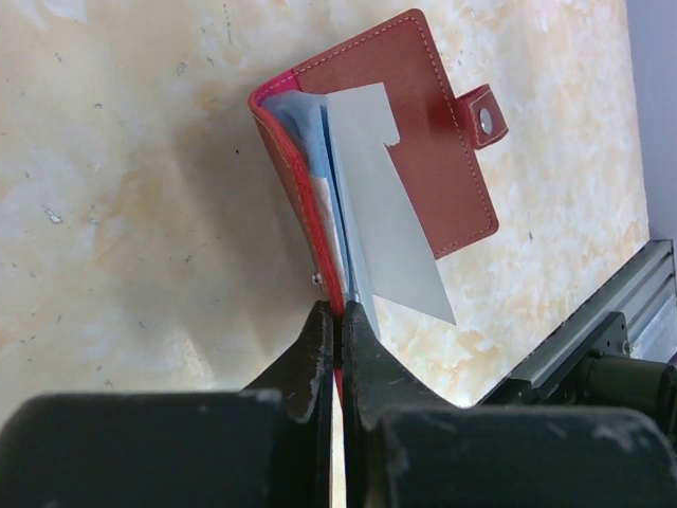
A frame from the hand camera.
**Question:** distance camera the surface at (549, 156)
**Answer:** 0.369 metres

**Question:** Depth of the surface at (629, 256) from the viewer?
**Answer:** 0.495 metres

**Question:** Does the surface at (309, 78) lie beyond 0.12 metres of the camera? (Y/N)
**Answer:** Y

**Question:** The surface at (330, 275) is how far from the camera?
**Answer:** 0.130 metres

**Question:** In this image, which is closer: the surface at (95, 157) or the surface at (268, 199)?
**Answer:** the surface at (95, 157)

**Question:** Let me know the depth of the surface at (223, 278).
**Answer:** 0.183 metres

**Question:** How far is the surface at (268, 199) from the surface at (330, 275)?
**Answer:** 0.078 metres

